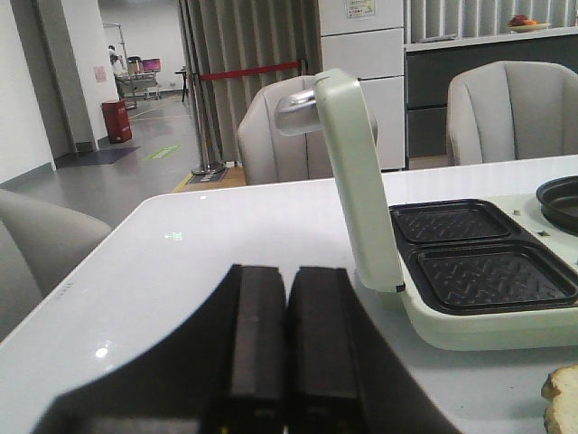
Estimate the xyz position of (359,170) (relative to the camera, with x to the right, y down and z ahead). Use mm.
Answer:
(49, -18, 310)

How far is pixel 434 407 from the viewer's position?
0.07 m

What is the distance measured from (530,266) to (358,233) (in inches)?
7.87

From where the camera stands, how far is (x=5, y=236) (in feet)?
2.18

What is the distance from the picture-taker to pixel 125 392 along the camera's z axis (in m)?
0.07

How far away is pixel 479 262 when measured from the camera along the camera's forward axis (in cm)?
43.3

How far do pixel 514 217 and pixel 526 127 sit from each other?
968 mm

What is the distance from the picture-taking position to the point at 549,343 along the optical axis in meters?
0.35

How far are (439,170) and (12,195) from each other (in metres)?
0.77

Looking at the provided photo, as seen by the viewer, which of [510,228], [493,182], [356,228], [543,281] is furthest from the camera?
[493,182]

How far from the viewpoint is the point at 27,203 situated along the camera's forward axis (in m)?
0.71

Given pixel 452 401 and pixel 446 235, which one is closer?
pixel 452 401

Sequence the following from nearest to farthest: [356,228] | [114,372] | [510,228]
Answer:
[114,372], [356,228], [510,228]

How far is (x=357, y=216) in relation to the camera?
32.1 cm

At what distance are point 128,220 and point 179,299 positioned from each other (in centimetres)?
34.0

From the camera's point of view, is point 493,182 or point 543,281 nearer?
point 543,281

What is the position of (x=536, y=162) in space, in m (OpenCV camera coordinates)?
(0.494, -0.069, 0.893)

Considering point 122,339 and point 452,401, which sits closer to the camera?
point 452,401

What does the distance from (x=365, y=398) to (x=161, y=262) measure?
0.60 meters

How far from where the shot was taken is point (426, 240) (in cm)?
48.0

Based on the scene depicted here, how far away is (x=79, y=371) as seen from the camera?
0.42m

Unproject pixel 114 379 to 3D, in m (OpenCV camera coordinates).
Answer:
(-0.027, 0.028, 0.069)

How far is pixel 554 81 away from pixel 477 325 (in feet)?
4.04
